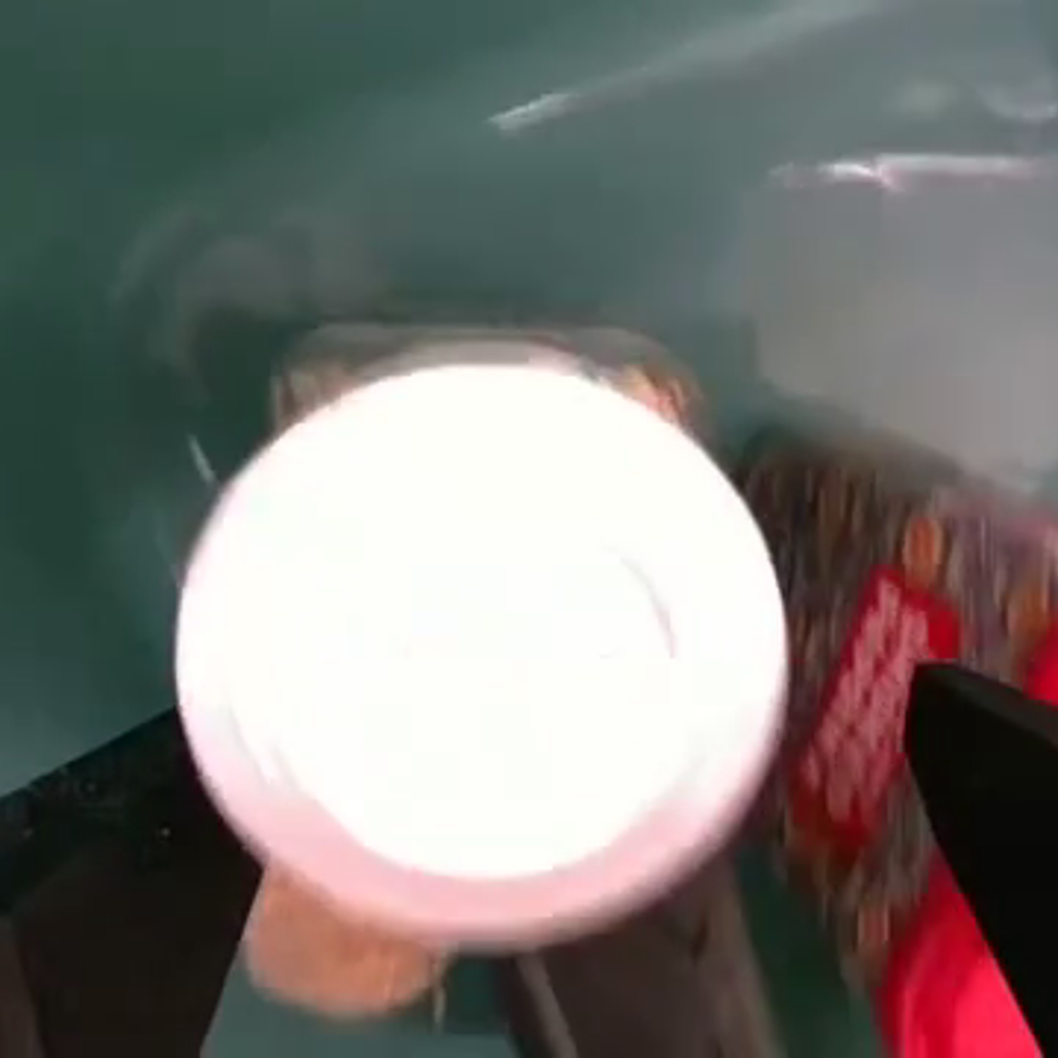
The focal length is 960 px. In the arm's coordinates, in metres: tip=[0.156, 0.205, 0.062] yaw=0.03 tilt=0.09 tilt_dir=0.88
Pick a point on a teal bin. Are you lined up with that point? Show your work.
Teal bin: pixel (1012, 230)
Spot straight below the gripper: (546, 539)
Error right in the image ≈ 0.082 m
Error up in the image ≈ 0.055 m
Image right, in the arm's axes = (cos(yaw), sin(yaw)) = (cos(0.03), sin(0.03)) = (1.000, 0.030)
Image up, in the arm's axes = (-sin(yaw), cos(yaw)) = (-0.030, 1.000)
Move = error right · image right + error up · image up = 0.082 · (1.000, 0.030) + 0.055 · (-0.030, 1.000) = (0.080, 0.057) m
Target = tip + move = (0.156, 0.205) + (0.080, 0.057) = (0.236, 0.262) m
Distance to move = √(0.080² + 0.057²) = 0.098 m
Lined up (within 0.02 m)? 0.098 ≥ 0.02, so no
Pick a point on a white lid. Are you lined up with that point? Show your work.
White lid: pixel (483, 627)
Spot straight below the gripper: (546, 539)
Error right in the image ≈ -0.014 m
Error up in the image ≈ 0.024 m, ignoring height (the point only appears below the landing spot because of the viewpoint)
Image right, in the arm's axes = (cos(yaw), sin(yaw)) = (cos(0.03), sin(0.03)) = (1.000, 0.030)
Image up, in the arm's axes = (-sin(yaw), cos(yaw)) = (-0.030, 1.000)
Move = error right · image right + error up · image up = -0.014 · (1.000, 0.030) + 0.024 · (-0.030, 1.000) = (-0.015, 0.024) m
Target = tip + move = (0.156, 0.205) + (-0.015, 0.024) = (0.141, 0.229) m
Distance to move = √((-0.015)² + 0.024²) = 0.028 m
Lined up (within 0.02 m)? 0.028 ≥ 0.02, so no
